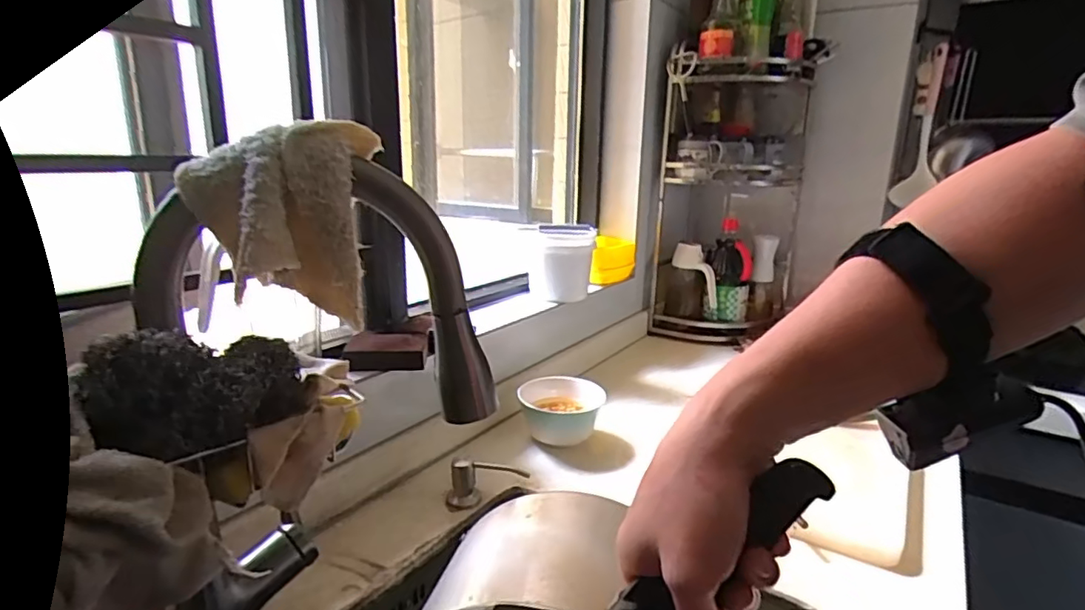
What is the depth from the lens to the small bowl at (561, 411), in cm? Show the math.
Edges: (517, 396), (607, 396)
True size across the line of sight: about 13.3 cm
Size in the image = 607 - 517 = 90 px
Focal length: about 570 px
Distance from the camera = focal length * true size / size in the image = 570 * 13.3 / 90 = 84.2 cm
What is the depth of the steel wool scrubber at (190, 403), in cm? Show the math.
Edges: (74, 397), (307, 397)
True size across the line of sight: about 12.9 cm
Size in the image = 307 - 74 = 233 px
Distance from the camera = focal length * true size / size in the image = 570 * 12.9 / 233 = 31.6 cm
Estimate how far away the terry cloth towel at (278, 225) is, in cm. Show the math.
Edges: (354, 121), (354, 329)
True size across the line of sight: about 13.0 cm
Size in the image = 329 - 121 = 208 px
Distance from the camera = focal length * true size / size in the image = 570 * 13.0 / 208 = 35.6 cm
